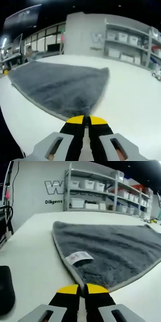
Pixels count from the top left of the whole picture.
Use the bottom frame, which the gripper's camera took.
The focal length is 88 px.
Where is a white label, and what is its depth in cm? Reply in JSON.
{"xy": [79, 258], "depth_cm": 16.7}
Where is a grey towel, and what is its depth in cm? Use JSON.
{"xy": [116, 248], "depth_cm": 23.4}
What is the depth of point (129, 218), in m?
0.94
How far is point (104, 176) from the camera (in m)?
1.87
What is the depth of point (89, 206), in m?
2.44
